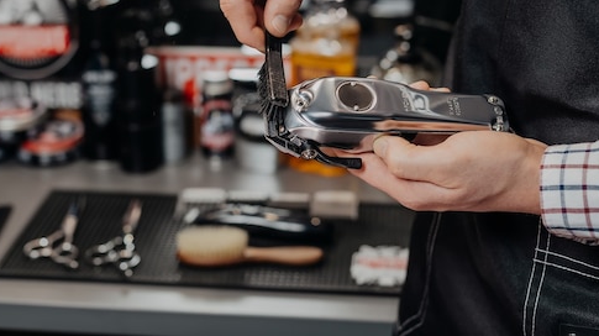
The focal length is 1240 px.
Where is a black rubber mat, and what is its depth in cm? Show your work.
Location: (164, 246)
Endpoints: (16, 239), (405, 246)
Size in pixels = sqrt((405 - 16)^2 + (246 - 239)^2) = 389 px
Physical size: about 40.1 cm
Distance = focal length * physical size / size in pixels = 1240 * 40.1 / 389 = 127.8 cm
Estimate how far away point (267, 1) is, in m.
0.960
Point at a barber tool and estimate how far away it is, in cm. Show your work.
Location: (368, 116)
Endpoints: (267, 119), (504, 109)
Size in pixels = sqrt((504 - 267)^2 + (119 - 109)^2) = 237 px
Physical size: about 17.6 cm
Distance = focal length * physical size / size in pixels = 1240 * 17.6 / 237 = 92.1 cm
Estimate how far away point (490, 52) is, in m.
1.018
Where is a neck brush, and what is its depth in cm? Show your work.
Location: (236, 248)
Endpoints: (175, 243), (321, 257)
Size in pixels = sqrt((321 - 175)^2 + (257 - 243)^2) = 147 px
Physical size: about 14.4 cm
Distance = focal length * physical size / size in pixels = 1240 * 14.4 / 147 = 121.5 cm
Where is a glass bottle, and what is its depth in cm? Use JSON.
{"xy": [325, 46], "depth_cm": 139.4}
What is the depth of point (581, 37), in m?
0.943
